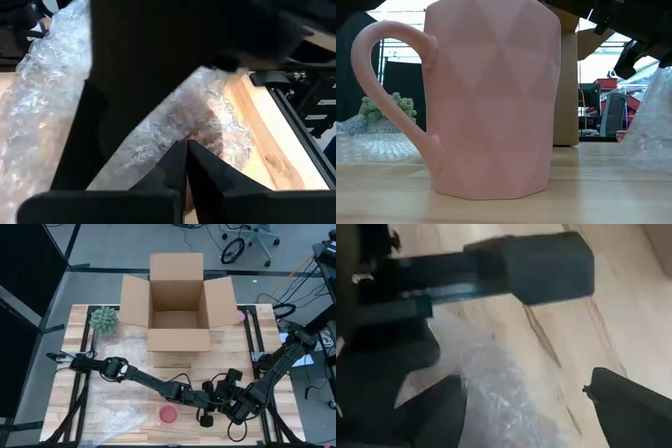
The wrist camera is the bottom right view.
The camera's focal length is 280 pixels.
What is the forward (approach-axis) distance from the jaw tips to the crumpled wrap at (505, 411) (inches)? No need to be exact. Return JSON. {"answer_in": 4}
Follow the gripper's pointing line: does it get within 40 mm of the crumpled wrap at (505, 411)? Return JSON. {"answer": false}
